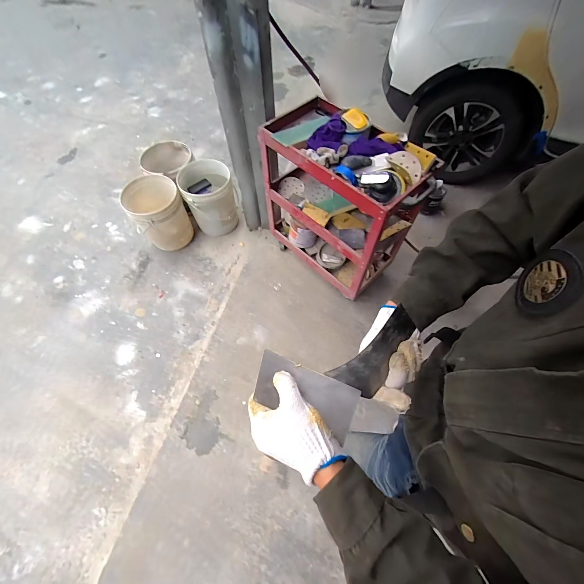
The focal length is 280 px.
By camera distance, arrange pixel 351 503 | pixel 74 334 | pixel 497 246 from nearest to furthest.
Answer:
pixel 351 503, pixel 497 246, pixel 74 334

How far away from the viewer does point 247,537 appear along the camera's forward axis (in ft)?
3.66

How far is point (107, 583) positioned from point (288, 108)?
2.93 metres

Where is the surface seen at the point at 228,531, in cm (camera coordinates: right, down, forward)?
(-25.6, 96.3, 113.4)

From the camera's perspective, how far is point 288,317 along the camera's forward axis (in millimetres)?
1537

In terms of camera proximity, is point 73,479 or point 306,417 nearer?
point 306,417

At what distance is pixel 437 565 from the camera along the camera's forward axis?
0.25 m

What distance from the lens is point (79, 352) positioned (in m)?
1.44

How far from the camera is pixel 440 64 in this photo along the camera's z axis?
4.606 ft

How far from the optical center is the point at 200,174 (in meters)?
1.60

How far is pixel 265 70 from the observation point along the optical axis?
100.9 centimetres

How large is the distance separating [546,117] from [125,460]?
2548 mm

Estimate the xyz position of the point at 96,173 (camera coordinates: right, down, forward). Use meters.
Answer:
(-1.392, -0.847, 2.008)

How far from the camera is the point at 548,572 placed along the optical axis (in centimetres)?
18.9

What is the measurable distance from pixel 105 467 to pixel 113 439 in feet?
0.37

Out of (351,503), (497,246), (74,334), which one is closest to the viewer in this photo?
(351,503)

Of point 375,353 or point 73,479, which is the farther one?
point 73,479

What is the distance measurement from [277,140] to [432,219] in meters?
1.17

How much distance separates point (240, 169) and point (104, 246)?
99.9 cm

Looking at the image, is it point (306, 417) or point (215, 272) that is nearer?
point (306, 417)

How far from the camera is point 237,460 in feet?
4.06

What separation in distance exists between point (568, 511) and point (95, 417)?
1635 mm

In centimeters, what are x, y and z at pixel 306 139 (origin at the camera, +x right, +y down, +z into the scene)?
(5.8, -61.2, 112.8)
